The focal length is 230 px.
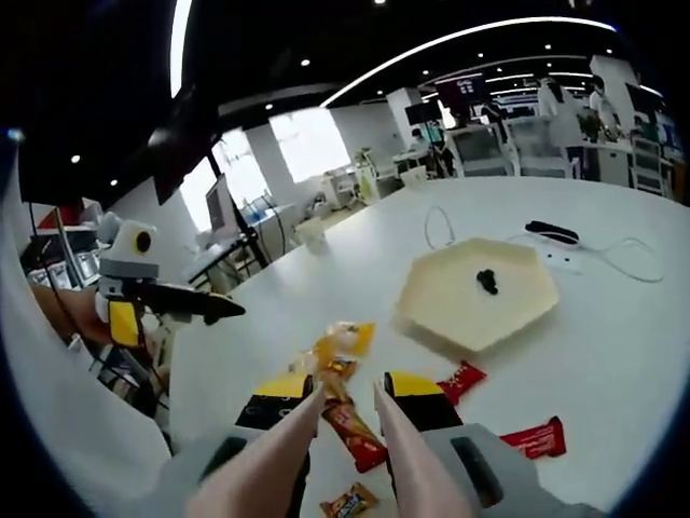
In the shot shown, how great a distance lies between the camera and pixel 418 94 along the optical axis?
14.825 ft

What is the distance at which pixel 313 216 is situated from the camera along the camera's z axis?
15.140ft

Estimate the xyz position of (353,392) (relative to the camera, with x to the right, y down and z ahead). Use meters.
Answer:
(0.005, 0.129, 0.212)

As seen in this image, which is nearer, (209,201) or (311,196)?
(209,201)

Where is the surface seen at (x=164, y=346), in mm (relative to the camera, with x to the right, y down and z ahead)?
(-2432, 1048, 2145)

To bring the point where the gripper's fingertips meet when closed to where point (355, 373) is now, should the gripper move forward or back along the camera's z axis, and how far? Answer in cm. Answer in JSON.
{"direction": "forward", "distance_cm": 10.6}

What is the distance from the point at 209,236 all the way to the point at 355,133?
4.461 m

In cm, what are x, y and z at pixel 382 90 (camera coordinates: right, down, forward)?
(85.5, -452.0, 447.7)

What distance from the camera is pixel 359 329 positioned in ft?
0.914

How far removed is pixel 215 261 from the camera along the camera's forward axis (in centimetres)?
65.8

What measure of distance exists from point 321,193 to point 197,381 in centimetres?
495.8

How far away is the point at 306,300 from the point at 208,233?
2.463m

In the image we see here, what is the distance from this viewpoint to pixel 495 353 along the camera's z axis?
18.3 centimetres

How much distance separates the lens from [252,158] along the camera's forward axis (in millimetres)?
4028

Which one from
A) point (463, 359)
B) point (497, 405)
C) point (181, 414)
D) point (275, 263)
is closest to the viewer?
point (497, 405)

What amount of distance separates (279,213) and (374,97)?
507.1 centimetres

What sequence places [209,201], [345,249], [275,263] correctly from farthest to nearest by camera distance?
[209,201]
[275,263]
[345,249]

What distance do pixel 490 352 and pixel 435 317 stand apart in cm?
8.3

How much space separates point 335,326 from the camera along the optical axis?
288 millimetres

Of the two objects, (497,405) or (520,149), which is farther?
(520,149)

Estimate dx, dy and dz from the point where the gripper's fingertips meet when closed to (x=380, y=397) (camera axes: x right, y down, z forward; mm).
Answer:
(2, 2, -40)

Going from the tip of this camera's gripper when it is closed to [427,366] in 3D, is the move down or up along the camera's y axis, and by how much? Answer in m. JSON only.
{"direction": "down", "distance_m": 0.046}

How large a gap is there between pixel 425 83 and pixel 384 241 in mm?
6176

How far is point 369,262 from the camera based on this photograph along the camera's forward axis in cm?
45.8

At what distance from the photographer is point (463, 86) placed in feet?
5.399

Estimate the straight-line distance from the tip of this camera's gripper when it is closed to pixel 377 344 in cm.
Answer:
14.0

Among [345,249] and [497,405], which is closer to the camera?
[497,405]
